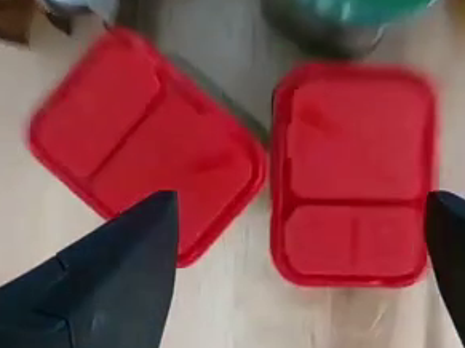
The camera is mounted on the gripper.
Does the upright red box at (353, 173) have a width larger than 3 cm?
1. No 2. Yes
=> 2
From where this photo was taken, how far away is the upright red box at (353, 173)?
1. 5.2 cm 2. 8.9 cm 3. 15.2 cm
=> 3
